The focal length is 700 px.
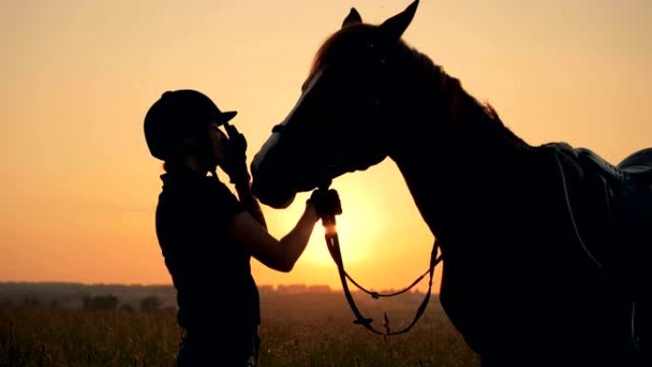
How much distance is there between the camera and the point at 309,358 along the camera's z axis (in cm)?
804

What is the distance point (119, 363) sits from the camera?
24.7 ft

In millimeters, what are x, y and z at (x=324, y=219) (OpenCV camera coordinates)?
(-7, 189, 3670)

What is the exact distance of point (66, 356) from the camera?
26.3 feet

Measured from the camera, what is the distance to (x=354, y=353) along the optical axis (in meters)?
8.45

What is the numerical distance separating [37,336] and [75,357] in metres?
1.93

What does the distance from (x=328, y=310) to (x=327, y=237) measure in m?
72.7

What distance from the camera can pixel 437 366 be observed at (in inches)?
316

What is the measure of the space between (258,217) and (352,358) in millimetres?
4531

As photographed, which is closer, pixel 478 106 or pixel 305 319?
pixel 478 106

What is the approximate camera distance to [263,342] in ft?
30.5

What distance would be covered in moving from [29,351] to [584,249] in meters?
6.64

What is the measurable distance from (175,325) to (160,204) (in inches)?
330

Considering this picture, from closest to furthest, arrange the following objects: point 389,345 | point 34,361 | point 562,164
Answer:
point 562,164
point 34,361
point 389,345

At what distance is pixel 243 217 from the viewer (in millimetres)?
3553

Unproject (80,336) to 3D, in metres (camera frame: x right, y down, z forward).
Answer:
(-3.33, 2.07, 9.55)

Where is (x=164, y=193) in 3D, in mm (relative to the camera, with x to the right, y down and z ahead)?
(-870, 51, 3791)

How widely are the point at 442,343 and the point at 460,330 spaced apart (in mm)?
6300

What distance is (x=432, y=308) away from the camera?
7362 centimetres

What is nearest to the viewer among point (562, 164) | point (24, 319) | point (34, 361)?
point (562, 164)

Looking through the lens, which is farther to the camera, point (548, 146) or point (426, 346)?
point (426, 346)

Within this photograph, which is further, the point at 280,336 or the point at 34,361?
the point at 280,336

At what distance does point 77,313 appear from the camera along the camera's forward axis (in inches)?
578
